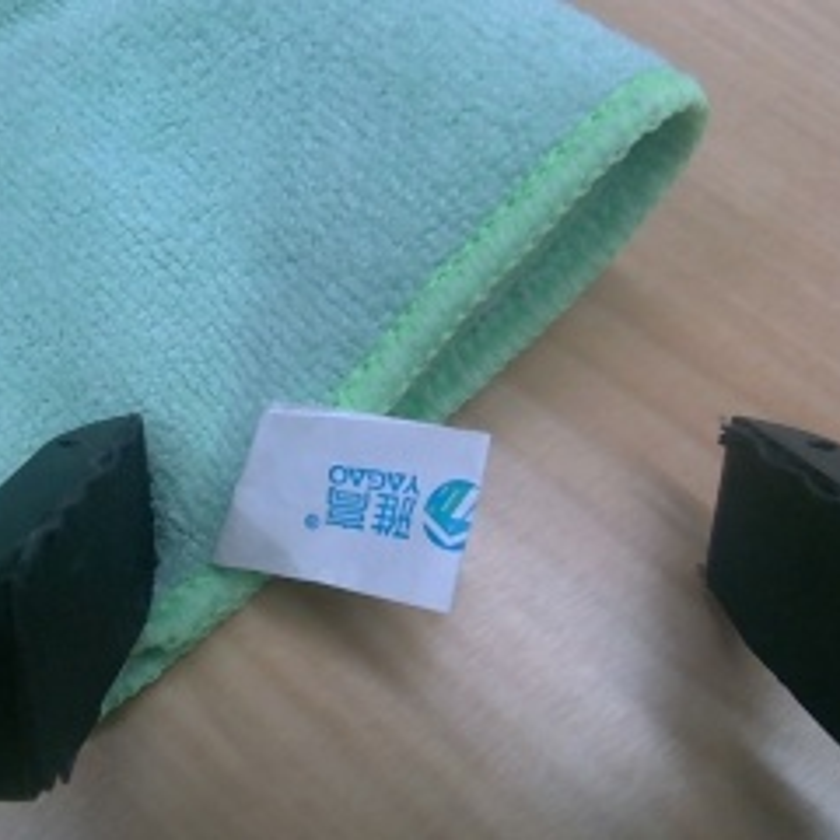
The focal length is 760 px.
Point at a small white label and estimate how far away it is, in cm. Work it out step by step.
Location: (358, 484)
Edge pixels: (335, 585), (370, 417)
Apparent size = sqrt((370 - 335)**2 + (585 - 417)**2) = 172 px
True size ~ 1.9 cm
Distance = focal length * true size / apparent size = 760 * 1.9 / 172 = 8.4 cm
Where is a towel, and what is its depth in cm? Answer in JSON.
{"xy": [190, 211], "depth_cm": 10.0}
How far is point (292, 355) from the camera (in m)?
0.096
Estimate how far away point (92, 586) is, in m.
0.074
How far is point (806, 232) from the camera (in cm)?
12.7
